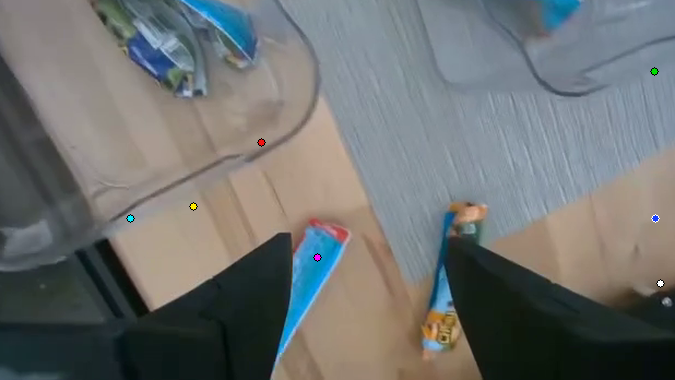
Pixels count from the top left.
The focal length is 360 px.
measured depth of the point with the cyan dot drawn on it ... 237 mm
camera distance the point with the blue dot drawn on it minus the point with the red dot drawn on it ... 64 mm
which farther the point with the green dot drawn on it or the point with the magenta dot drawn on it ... the point with the green dot drawn on it
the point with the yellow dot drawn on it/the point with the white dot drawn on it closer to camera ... the point with the yellow dot drawn on it
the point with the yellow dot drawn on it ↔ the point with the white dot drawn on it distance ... 405 mm
